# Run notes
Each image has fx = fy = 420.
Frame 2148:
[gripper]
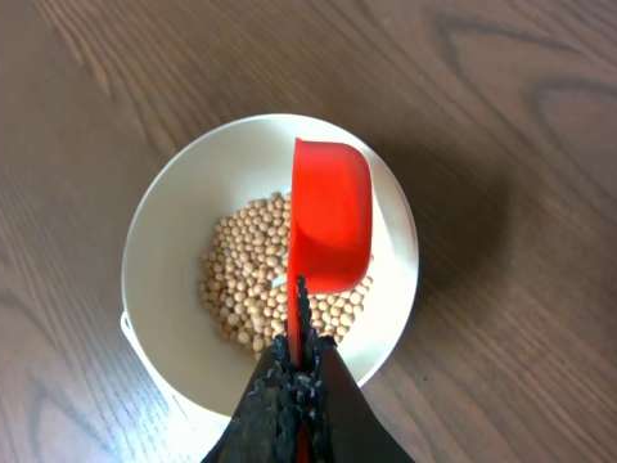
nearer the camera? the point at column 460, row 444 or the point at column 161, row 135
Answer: The point at column 460, row 444
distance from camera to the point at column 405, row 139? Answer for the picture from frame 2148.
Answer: Approximately 329 mm
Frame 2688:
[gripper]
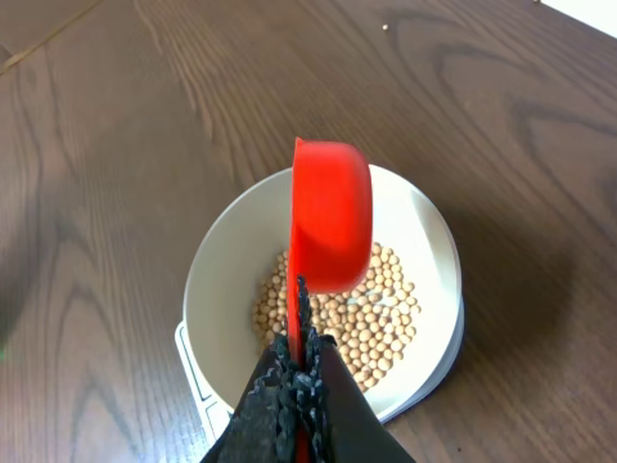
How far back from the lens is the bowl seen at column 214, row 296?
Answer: Approximately 283 mm
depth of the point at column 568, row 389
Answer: Approximately 268 mm
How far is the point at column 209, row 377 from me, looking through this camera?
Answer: Approximately 239 mm
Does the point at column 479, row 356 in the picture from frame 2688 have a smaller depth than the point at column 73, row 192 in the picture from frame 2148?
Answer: Yep
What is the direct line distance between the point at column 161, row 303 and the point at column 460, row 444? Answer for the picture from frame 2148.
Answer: Approximately 211 mm
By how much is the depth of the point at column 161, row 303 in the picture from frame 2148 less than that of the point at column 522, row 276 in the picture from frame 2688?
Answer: 53 mm
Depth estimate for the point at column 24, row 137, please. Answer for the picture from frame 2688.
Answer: Approximately 632 mm
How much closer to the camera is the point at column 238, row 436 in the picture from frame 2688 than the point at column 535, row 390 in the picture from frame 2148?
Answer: 207 mm
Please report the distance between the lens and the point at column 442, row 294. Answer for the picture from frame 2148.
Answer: Approximately 295 mm
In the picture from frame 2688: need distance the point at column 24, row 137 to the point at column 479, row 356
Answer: Approximately 704 mm
